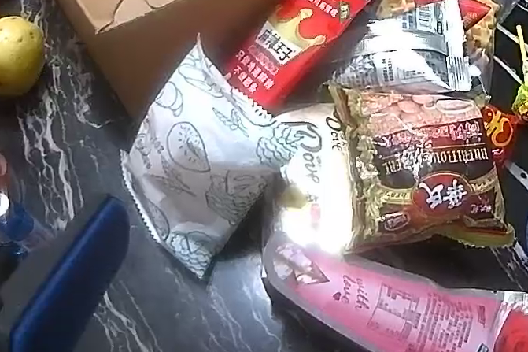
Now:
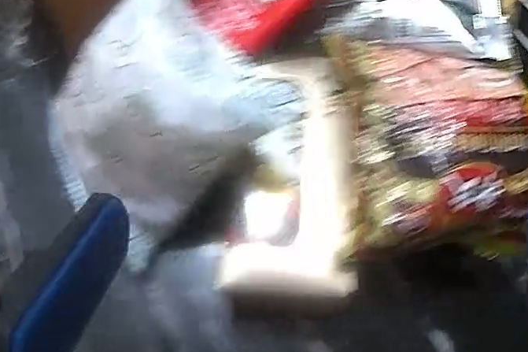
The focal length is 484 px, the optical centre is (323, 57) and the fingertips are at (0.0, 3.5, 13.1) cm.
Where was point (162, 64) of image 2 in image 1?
[205, 120]
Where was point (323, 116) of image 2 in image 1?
[332, 147]
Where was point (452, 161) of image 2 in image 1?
[423, 173]
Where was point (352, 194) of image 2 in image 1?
[354, 203]
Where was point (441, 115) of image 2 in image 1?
[415, 139]
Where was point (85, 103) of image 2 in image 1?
[148, 154]
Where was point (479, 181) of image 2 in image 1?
[445, 186]
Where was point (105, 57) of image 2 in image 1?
[159, 118]
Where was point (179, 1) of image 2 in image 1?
[213, 71]
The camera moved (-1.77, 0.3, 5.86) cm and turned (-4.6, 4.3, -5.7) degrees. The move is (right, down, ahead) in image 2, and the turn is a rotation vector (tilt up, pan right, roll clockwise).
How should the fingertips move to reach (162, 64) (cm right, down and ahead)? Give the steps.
In image 1: (205, 120)
Lens distortion: small
Corrected for the turn = (205, 120) rotated by (4.6, -4.3, 5.7) degrees = (163, 68)
Disparity in y = 68 - 64 = 4 px, too small to triangulate
Estimated depth ≈ 15.1 cm
Right of the camera ≈ -5.2 cm
Down from the camera ≈ 0.2 cm
Offset = (right, down, depth) - fingertips = (-5.2, 0.2, 15.1) - (0.0, 3.5, 13.1) = (-5.2, -3.3, 2.0) cm
Would the fingertips close on that exact spot? no
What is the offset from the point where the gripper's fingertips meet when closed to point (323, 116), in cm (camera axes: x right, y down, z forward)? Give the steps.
In image 1: (332, 147)
Lens distortion: small
Corrected for the turn = (332, 147) rotated by (4.6, -4.3, 5.7) degrees = (289, 106)
Disparity in x = 289 - 323 = -34 px
Pixels from centre = 289 - 323 = -34 px
Depth = (focal length × move right - pixels from centre × move ahead) / disparity = (484 × (-1.77) - (-34) × 5.86) / (-34) = (-856.68 - (-199.24)) / (-34) = -657.44 / (-34) = 19.3 cm
Right of the camera = (x - centre x) × depth / focal length = (323 - 323) × 19.3 / 484 = 0.0 cm
Down from the camera = (y - centre y) × depth / focal length = (116 - 57) × 19.3 / 484 = 2.4 cm
Offset = (right, down, depth) - fingertips = (0.0, 2.4, 19.3) - (0.0, 3.5, 13.1) = (0.0, -1.1, 6.2) cm
Would the fingertips close on that exact spot? no
